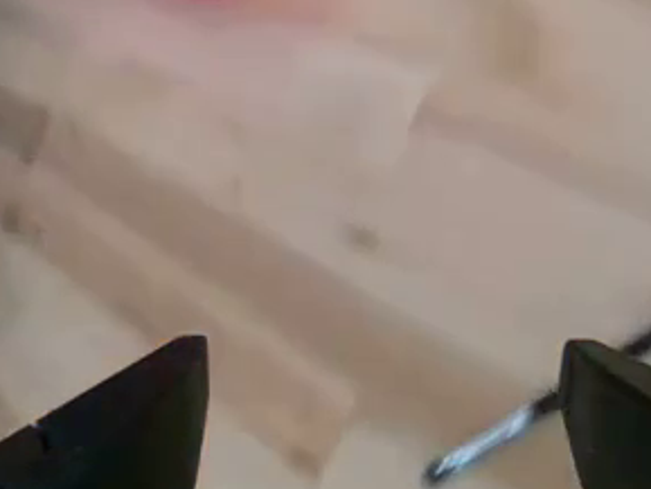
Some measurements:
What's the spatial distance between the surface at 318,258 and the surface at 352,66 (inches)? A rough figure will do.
3 in.
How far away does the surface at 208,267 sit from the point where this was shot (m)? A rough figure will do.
0.36 m.
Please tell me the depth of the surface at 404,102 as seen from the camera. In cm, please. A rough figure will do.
30 cm.
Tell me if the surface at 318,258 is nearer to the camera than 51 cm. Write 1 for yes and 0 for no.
1
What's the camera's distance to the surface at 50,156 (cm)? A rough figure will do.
44 cm.
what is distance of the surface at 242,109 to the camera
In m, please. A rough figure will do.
0.35 m.
